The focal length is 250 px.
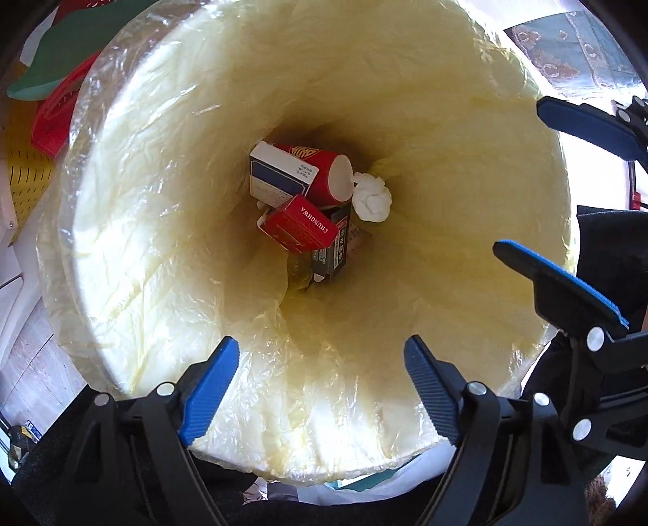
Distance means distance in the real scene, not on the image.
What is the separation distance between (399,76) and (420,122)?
3.6 centimetres

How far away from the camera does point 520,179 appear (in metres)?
0.104

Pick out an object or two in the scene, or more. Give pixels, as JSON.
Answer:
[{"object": "crumpled white tissue", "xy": [371, 200]}, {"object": "red Chunghwa pack", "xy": [297, 225]}, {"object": "dark pack", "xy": [333, 251]}, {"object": "red paper cup", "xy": [324, 173]}, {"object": "trash bin", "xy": [134, 226]}]

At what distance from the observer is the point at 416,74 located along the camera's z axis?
0.320ft

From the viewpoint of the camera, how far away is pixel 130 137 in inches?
2.84

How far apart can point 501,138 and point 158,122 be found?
0.598 feet

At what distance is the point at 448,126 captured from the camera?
0.120m

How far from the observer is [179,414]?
0.198 feet

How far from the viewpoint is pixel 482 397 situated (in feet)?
0.169

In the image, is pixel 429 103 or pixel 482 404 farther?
pixel 429 103

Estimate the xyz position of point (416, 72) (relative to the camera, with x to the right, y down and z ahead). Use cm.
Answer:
(5.3, -11.1, 9.6)

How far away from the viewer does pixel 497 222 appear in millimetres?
125

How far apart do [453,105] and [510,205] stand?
0.069 meters

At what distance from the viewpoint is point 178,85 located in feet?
0.241

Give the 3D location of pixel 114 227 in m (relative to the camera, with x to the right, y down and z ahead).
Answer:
(-0.102, -0.022, 0.089)
